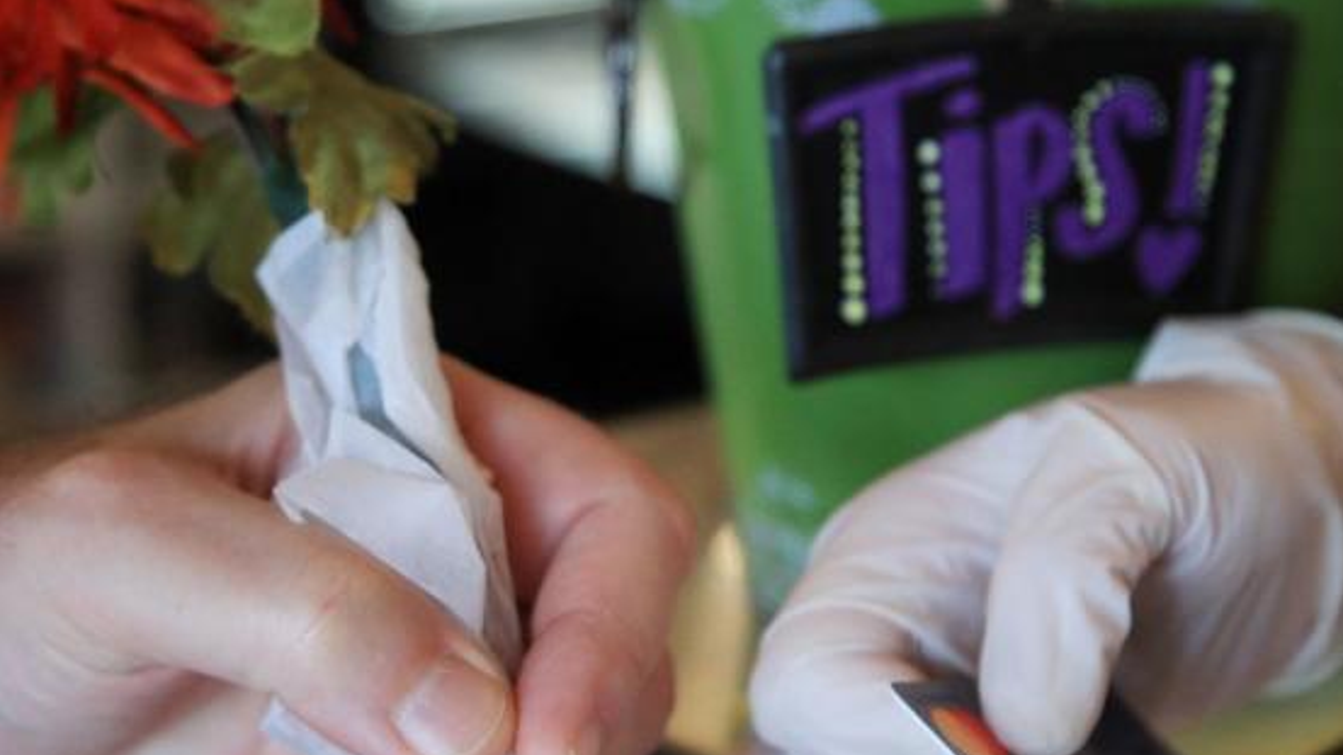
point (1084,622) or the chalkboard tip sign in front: point (1084,622)
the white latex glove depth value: 59.7 cm
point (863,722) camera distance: 60.0 cm
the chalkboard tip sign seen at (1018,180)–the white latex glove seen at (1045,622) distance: 12.1 cm
